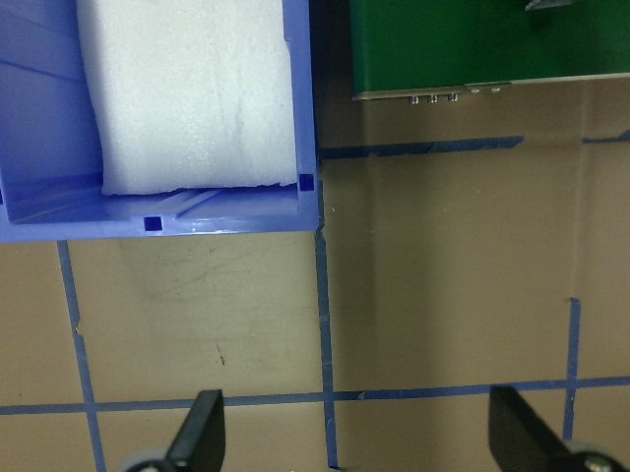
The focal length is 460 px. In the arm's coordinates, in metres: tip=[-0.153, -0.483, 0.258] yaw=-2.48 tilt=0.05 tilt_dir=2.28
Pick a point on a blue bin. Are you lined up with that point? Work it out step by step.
Blue bin: at (51, 159)
Where the gripper would land: (332, 251)
Error right in the image ≈ -0.201 m
Error up in the image ≈ 0.088 m
Image right, in the arm's axes = (cos(yaw), sin(yaw)) = (cos(-2.48), sin(-2.48)) = (-0.789, -0.614)
Image up, in the arm's axes = (-sin(yaw), cos(yaw)) = (0.614, -0.789)
Move = error right * image right + error up * image up = -0.201 * (-0.789, -0.614) + 0.088 * (0.614, -0.789) = (0.213, 0.054) m
Goal = tip + move = (-0.153, -0.483) + (0.213, 0.054) = (0.060, -0.429) m
Length of the move = sqrt(0.213^2 + 0.054^2) = 0.220 m
Lined up (within 0.02 m)? 0.220 >= 0.02, so no
